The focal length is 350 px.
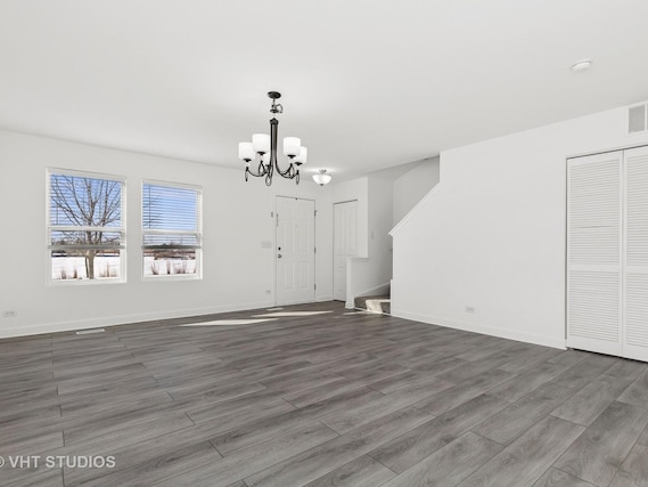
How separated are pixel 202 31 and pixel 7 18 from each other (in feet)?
4.16

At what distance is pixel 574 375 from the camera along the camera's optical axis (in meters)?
3.25

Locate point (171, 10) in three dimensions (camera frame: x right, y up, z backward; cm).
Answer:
(-98, 149, -220)

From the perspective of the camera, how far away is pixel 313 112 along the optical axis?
387 cm

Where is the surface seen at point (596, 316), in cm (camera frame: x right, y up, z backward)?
(307, -82, -396)

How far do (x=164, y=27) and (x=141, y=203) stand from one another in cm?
376

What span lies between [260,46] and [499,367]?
3.60 m

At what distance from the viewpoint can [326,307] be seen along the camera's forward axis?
7092 millimetres

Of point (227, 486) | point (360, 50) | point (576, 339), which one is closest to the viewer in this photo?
point (227, 486)

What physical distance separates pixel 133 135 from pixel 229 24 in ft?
9.76

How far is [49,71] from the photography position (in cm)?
295

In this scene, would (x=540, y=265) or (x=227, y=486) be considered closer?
(x=227, y=486)

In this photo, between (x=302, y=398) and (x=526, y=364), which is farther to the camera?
(x=526, y=364)

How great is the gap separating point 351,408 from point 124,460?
145 cm

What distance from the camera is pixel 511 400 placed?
8.84 ft

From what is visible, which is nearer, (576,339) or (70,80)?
(70,80)

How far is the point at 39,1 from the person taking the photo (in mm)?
2114

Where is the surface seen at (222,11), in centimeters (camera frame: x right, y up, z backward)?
(-66, 149, -221)

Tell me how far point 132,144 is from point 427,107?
4.12 meters

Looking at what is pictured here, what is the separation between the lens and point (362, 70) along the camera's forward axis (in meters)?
2.97

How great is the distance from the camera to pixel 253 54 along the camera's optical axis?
2695mm

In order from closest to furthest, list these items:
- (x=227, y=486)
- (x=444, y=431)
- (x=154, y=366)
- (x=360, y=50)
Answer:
(x=227, y=486) < (x=444, y=431) < (x=360, y=50) < (x=154, y=366)

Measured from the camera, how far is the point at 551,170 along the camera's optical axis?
4242 millimetres
